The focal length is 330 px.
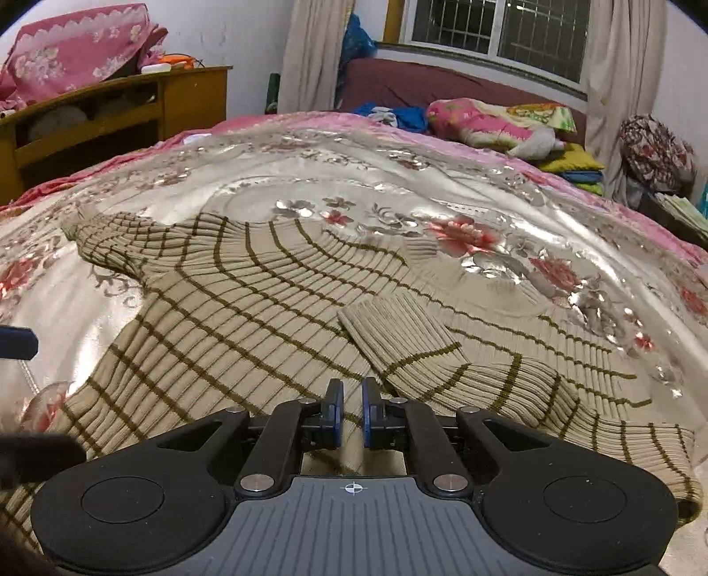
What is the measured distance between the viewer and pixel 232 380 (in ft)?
0.580

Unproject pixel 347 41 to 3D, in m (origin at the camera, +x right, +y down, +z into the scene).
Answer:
(-0.054, -1.812, 1.733)

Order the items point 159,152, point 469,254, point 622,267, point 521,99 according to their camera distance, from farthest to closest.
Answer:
point 521,99 > point 159,152 > point 622,267 > point 469,254

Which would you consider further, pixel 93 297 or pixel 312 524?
pixel 93 297

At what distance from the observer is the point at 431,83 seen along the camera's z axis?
5.471 feet

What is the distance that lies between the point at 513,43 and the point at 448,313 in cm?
238.9

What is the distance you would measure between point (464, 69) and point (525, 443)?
2.299m

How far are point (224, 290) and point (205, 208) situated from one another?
0.590ft

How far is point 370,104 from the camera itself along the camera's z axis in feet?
5.951

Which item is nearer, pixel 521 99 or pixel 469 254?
pixel 469 254

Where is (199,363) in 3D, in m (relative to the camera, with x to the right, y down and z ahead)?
(-0.093, 0.034, 0.181)

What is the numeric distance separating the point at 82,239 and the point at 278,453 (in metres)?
0.352

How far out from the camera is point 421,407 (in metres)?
0.097

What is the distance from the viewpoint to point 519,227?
0.444 m

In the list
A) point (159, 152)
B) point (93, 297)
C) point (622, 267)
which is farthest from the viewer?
point (159, 152)

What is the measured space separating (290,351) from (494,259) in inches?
10.54

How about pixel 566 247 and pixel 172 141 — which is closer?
pixel 566 247

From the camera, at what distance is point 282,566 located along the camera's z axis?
0.035m

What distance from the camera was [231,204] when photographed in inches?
14.38

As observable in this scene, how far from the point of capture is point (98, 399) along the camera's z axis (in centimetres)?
15.0

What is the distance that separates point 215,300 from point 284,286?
55mm

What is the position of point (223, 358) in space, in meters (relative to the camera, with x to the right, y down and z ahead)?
(-0.079, 0.031, 0.187)

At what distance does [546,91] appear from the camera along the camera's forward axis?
1.454 m
